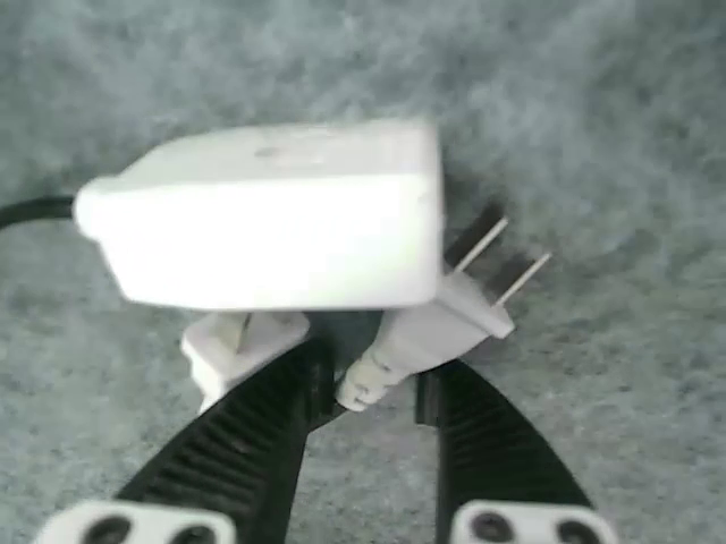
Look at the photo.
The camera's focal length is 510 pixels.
Please tell me the depth of the surface at (x=92, y=258) as seen from the camera.
approx. 10.0 cm
How much distance separates the camera from the surface at (x=557, y=45)?
approx. 7.5 cm
which is deeper the held plug at pixel (x=442, y=319) or the surface at (x=19, y=363)
the surface at (x=19, y=363)
For my depth test, please say which of the surface at (x=75, y=28) and the surface at (x=41, y=508) is the farther object.
the surface at (x=41, y=508)
Check which of the surface at (x=221, y=351) and the surface at (x=498, y=19) is farther from the camera.
the surface at (x=221, y=351)
Let me check the distance from the surface at (x=19, y=363) to the held plug at pixel (x=442, y=319).
approx. 9.7 cm
